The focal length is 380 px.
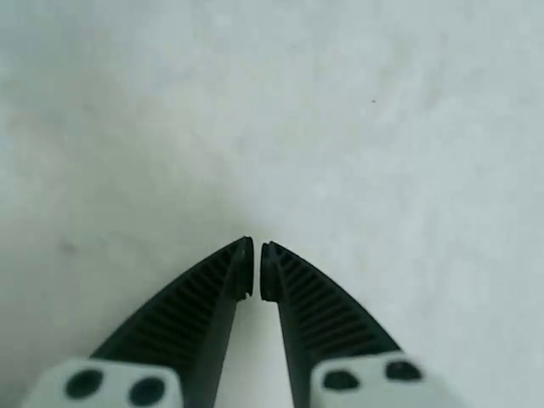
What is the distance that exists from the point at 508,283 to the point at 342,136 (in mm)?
79

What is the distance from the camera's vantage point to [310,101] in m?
0.14

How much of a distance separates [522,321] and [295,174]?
97 millimetres

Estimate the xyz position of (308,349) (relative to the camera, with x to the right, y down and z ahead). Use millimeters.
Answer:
(9, 34, 87)

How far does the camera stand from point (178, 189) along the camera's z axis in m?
0.14

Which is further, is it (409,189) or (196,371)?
(409,189)

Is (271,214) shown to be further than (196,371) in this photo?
Yes

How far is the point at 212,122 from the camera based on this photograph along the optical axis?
143 mm

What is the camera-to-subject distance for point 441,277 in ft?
0.45

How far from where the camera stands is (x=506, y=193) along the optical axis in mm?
139

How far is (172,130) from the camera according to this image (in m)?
0.14

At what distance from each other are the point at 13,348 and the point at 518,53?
213 mm

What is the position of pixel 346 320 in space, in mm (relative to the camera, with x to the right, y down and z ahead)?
(19, 30, 95)

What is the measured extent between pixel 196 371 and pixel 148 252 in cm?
6.6

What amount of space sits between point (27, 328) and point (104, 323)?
27 millimetres

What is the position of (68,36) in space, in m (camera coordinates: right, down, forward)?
(-0.076, -0.062, 0.147)

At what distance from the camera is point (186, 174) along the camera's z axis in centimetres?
14.1

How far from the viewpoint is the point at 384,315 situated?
0.450 ft

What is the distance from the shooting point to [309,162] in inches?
5.54

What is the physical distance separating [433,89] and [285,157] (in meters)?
0.06

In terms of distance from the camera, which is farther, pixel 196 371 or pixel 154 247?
pixel 154 247
